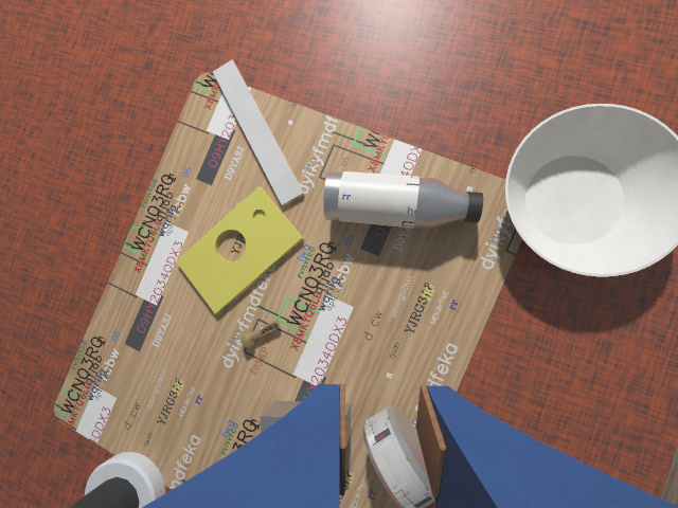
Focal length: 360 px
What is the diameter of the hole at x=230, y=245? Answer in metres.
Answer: 0.038
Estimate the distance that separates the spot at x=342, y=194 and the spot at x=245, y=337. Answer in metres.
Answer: 0.188
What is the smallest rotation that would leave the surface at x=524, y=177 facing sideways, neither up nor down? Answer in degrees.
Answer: 40
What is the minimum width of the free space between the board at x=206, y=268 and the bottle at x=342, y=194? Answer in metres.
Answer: 0.037
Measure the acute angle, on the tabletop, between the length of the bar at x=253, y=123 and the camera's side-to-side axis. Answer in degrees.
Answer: 62
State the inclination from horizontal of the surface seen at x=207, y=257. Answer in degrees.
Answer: 0
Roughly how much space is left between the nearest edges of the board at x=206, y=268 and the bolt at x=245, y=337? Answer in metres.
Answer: 0.035
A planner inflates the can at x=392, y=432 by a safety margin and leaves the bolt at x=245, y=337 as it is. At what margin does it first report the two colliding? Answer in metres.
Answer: 0.132
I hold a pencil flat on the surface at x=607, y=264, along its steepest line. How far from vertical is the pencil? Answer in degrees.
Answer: 32
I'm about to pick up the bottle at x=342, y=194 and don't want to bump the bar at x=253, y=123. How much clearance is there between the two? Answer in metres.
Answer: 0.034
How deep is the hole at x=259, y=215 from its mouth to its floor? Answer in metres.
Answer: 0.004
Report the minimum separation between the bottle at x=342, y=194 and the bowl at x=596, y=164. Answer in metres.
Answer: 0.020
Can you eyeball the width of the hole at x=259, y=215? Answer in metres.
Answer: 0.015
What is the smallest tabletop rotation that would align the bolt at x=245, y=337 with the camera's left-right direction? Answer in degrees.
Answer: 26
